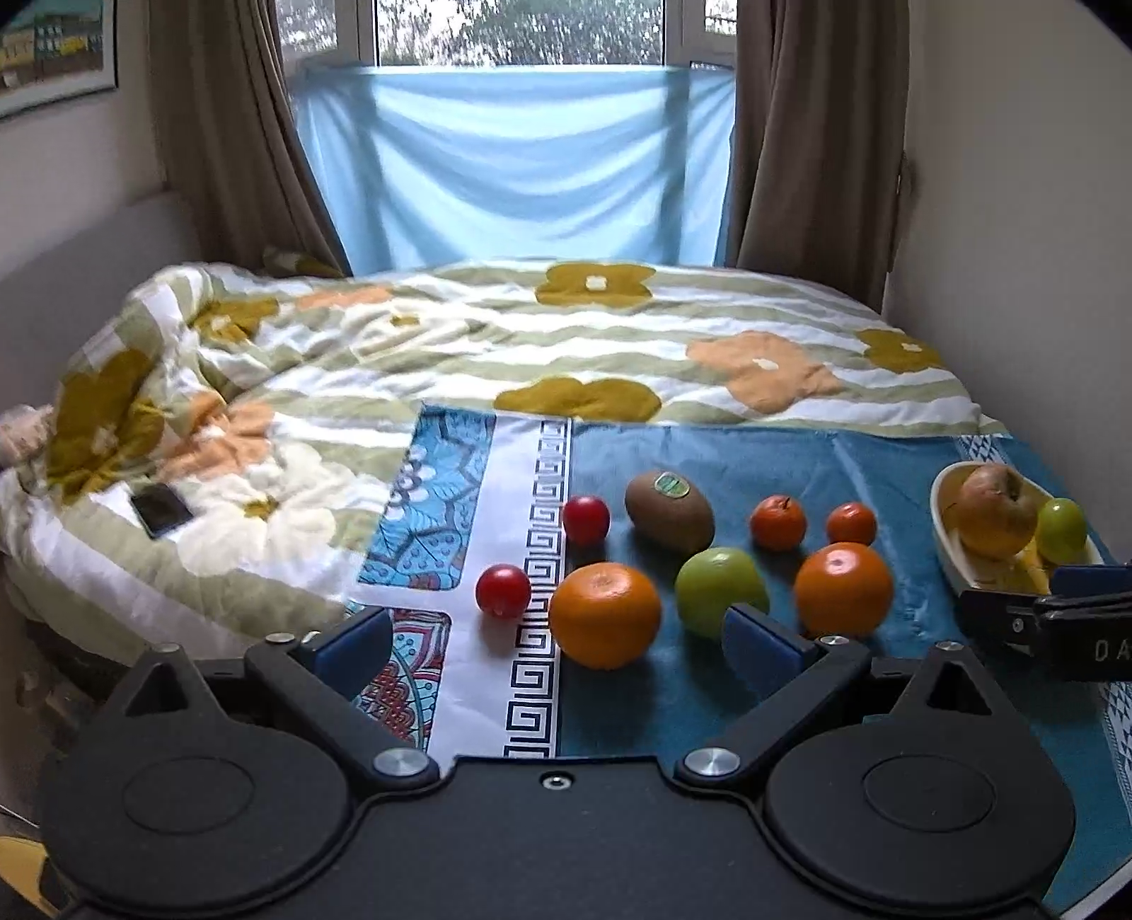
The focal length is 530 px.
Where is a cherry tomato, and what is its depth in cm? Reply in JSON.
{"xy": [504, 586], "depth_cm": 28.8}
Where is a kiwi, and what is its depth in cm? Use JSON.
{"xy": [666, 506], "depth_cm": 32.1}
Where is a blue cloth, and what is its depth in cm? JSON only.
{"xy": [434, 167], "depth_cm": 135.0}
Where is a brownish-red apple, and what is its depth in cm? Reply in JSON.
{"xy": [996, 515], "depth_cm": 27.6}
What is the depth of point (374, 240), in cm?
148.6
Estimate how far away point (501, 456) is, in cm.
40.9
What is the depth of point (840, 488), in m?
0.379
